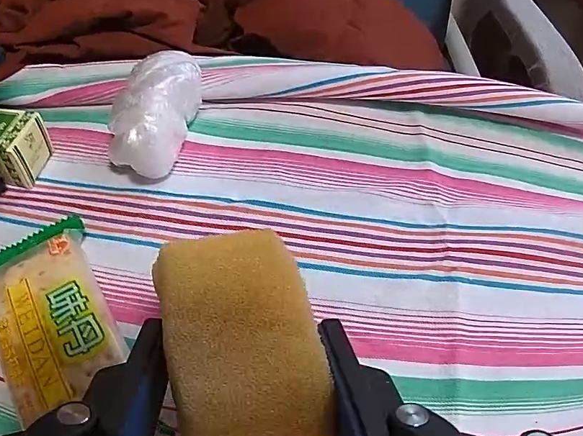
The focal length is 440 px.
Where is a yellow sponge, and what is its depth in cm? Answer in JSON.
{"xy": [248, 370], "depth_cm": 9.7}
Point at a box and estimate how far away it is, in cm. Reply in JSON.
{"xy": [4, 142], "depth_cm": 20.5}
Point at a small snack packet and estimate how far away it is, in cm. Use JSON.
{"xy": [52, 327], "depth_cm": 14.9}
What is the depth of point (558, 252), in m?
0.186
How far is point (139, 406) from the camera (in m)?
0.085
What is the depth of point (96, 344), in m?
0.145
